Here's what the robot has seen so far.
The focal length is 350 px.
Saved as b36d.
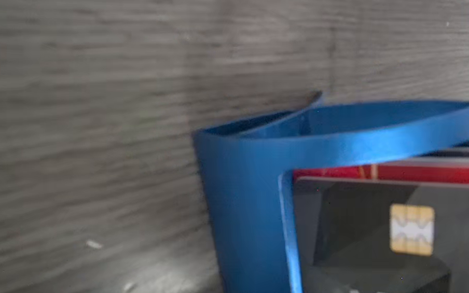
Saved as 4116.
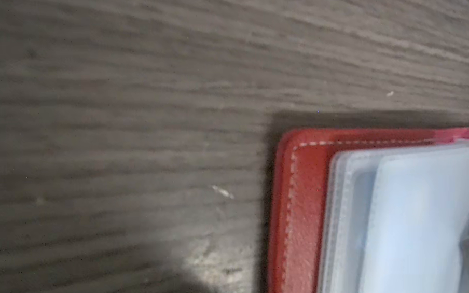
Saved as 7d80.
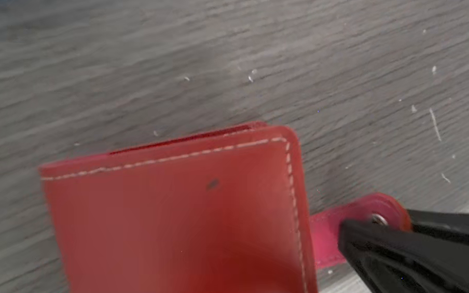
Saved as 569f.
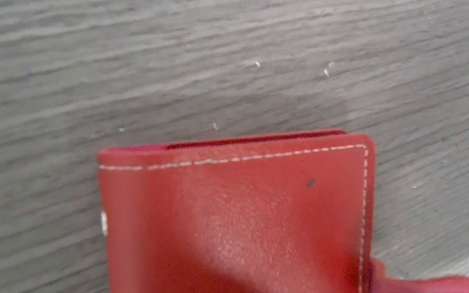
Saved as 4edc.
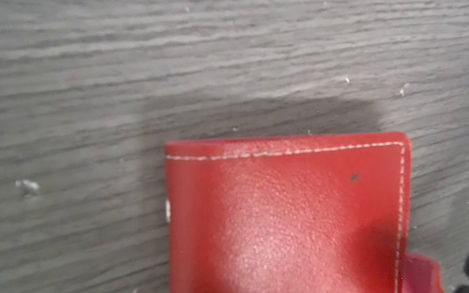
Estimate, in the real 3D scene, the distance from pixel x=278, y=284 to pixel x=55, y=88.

The direct distance between pixel x=278, y=284 and pixel x=55, y=88 works out to 2.8 inches.

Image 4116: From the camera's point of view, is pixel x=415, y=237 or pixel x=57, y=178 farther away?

Between pixel x=57, y=178 and pixel x=415, y=237, the more distant from the lens is pixel x=415, y=237.

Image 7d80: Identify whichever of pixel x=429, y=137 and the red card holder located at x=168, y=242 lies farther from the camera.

Given pixel x=429, y=137 and the red card holder located at x=168, y=242, the farther one from the lens is pixel x=429, y=137.

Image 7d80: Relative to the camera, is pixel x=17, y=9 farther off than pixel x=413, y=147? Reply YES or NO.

NO.

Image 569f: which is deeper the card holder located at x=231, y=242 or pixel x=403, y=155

Seen from the camera, of the card holder located at x=231, y=242 and pixel x=403, y=155 the further one is pixel x=403, y=155.

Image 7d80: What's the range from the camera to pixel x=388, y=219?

The estimated depth of pixel x=388, y=219 from the camera is 4.3 inches.

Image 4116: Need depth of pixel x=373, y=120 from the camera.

From the lens, pixel x=373, y=120 is about 3.8 inches away.

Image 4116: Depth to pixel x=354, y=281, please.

From where the picture was taken, pixel x=354, y=281 is about 3.7 inches away.

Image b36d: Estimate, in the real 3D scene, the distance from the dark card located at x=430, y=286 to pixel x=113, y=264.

Going straight from the dark card located at x=430, y=286 to pixel x=113, y=264 covers 2.7 inches.

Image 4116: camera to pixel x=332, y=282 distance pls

The estimated depth of pixel x=332, y=282 from the camera is 3.5 inches.

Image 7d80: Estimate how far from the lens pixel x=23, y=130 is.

The camera is separated from pixel x=23, y=130 by 4.4 inches.

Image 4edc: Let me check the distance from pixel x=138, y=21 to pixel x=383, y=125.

The vector from pixel x=138, y=21 to pixel x=383, y=125 has a length of 3.2 inches.

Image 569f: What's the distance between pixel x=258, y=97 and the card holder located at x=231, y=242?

The real-world distance between pixel x=258, y=97 and the card holder located at x=231, y=242 is approximately 1.6 inches.

